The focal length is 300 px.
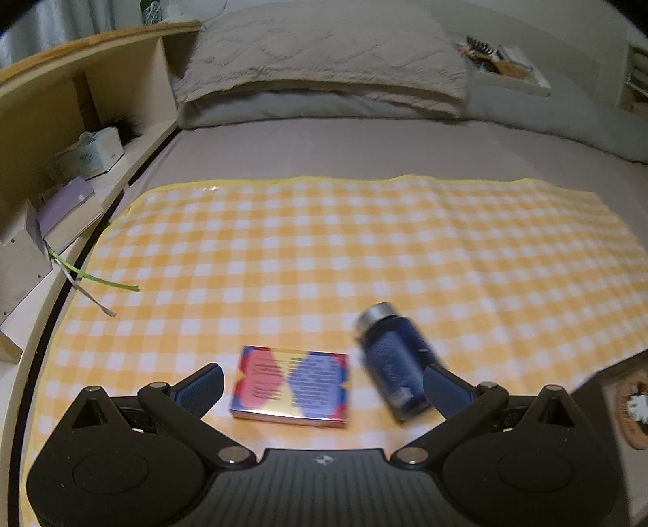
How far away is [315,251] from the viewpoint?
1.167ft

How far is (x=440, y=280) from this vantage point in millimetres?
331

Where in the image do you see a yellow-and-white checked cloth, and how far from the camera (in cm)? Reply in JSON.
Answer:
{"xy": [324, 243], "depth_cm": 36.6}

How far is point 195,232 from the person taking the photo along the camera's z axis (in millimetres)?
368

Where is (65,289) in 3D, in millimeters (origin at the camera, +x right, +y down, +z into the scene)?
(-348, -8, 299)

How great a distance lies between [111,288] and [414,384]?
34.4 cm

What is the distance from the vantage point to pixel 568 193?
457 mm

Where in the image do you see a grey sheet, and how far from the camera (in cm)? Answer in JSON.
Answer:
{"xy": [365, 150], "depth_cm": 54.2}

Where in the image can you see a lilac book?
[67, 201]

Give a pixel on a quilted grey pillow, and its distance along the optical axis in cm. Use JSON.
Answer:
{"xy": [324, 53], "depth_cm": 53.1}

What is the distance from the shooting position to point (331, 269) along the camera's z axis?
338mm

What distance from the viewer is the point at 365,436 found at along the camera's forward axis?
22.0cm

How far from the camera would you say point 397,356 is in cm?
22.4

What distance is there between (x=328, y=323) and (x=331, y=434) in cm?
10.9

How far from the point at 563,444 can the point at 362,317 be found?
0.210 metres

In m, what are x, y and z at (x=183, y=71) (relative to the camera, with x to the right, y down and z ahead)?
(-0.364, -0.584, 0.566)

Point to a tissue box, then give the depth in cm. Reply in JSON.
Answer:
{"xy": [95, 152], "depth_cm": 42.3}

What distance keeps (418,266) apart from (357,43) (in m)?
0.583

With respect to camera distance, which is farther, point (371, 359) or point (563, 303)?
point (563, 303)

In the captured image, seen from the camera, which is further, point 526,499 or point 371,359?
point 371,359

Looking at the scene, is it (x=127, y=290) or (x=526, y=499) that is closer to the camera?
(x=526, y=499)

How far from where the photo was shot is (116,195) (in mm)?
417
